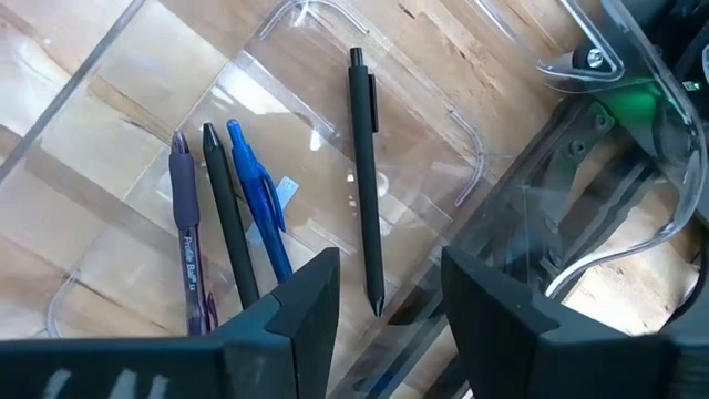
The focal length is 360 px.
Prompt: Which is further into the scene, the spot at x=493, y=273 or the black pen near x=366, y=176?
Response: The black pen near x=366, y=176, by depth.

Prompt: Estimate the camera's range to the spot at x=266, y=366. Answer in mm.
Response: 45 mm, roughly.

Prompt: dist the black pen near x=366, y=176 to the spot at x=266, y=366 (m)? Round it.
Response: Approximately 0.15 m.

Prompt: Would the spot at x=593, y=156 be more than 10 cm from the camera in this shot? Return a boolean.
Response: True

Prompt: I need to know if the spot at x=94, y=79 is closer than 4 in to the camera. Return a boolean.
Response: False

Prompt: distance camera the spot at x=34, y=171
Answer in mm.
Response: 167 mm.

